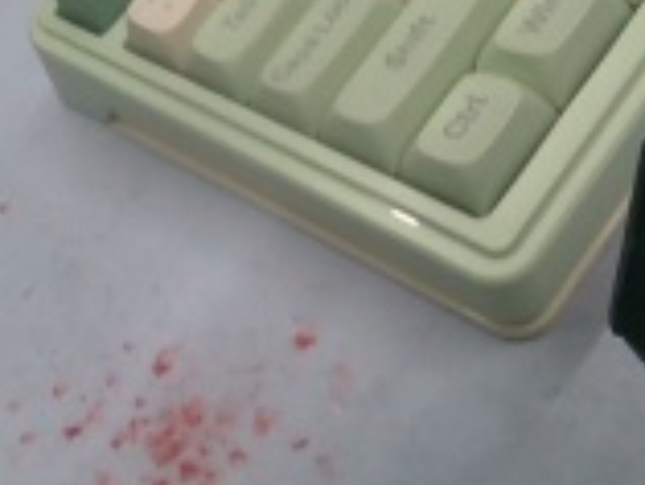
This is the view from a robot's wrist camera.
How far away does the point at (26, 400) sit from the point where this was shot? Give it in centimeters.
19.5 centimeters.
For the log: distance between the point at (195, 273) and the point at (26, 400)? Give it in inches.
1.9 inches.
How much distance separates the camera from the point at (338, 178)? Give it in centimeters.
16.4 centimeters.
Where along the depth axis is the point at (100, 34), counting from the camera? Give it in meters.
0.202 meters.
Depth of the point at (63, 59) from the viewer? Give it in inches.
8.1 inches.
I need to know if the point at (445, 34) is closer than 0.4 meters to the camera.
Yes.
